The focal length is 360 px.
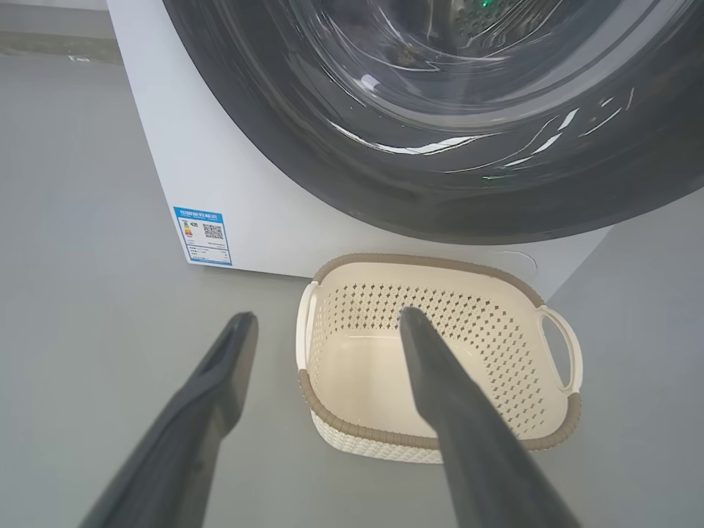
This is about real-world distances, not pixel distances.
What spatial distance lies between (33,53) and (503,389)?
1.451 metres

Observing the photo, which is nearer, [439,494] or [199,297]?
[439,494]

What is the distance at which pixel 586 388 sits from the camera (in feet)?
1.630

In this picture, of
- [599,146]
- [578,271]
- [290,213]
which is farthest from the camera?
[578,271]

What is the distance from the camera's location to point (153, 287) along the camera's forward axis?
0.528 metres

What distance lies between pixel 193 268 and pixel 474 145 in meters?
0.445

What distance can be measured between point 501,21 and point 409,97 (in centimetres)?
10.1

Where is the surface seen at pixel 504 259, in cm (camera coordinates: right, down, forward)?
(21.0, -0.5, 49.8)

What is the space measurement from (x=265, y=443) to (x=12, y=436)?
0.935ft

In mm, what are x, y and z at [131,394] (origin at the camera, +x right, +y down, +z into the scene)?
(-268, 160, 424)

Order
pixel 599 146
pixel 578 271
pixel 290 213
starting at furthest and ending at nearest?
1. pixel 578 271
2. pixel 290 213
3. pixel 599 146

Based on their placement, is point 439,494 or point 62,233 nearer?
point 439,494

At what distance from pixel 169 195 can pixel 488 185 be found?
1.238 ft

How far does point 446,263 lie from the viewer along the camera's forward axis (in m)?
0.451

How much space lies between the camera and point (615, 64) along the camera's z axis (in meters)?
0.296

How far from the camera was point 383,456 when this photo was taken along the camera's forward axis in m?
0.373

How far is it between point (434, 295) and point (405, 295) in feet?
0.123

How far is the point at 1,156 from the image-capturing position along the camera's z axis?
687 mm

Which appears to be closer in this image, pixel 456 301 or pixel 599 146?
pixel 599 146

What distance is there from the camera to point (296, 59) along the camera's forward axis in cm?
30.9

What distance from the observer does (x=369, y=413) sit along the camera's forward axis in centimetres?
44.2

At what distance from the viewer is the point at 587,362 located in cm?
52.5

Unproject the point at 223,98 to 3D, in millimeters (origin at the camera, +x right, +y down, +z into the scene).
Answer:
(-117, -151, 318)
